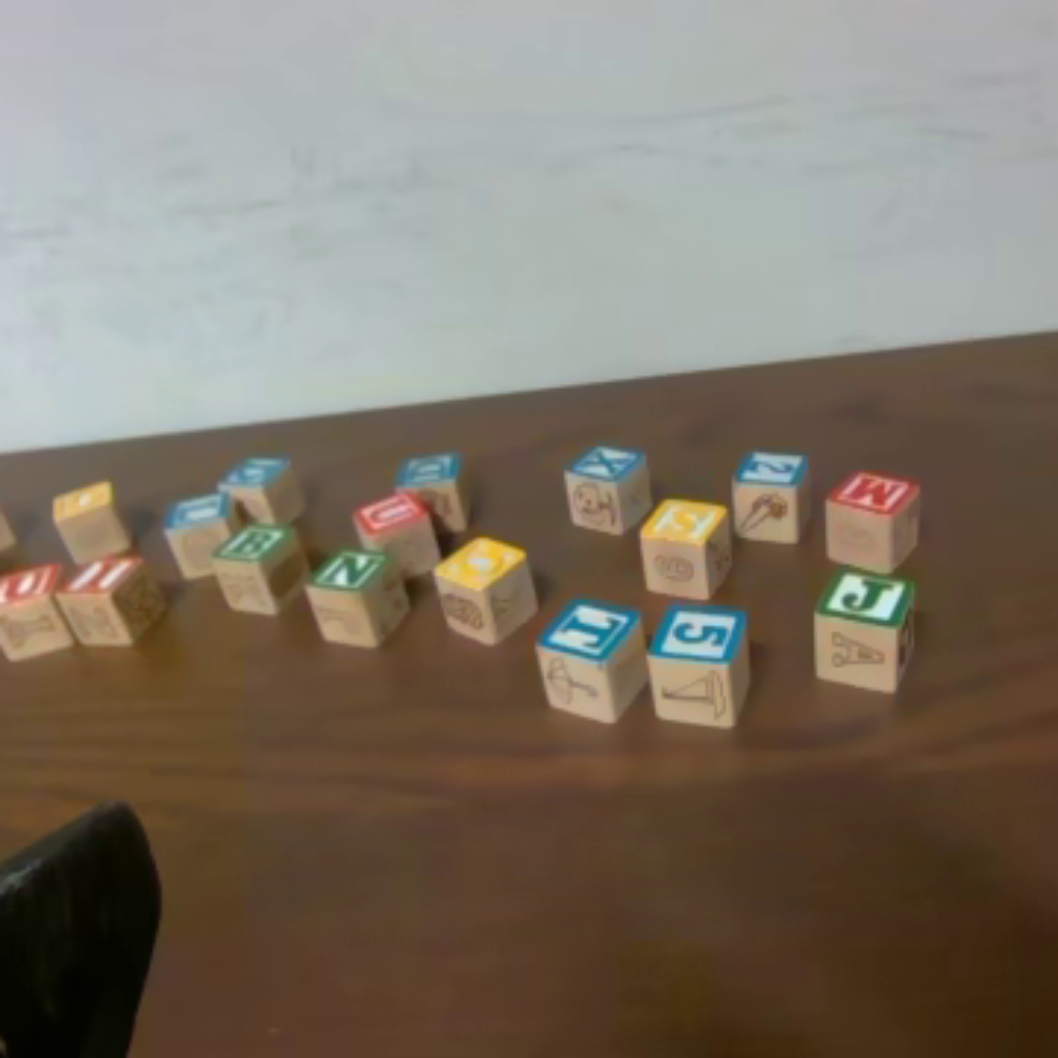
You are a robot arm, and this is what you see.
How much is the width of the yellow-faced cube at pixel (486, 586)? Report lengths in centimetres. Number only.
3.9

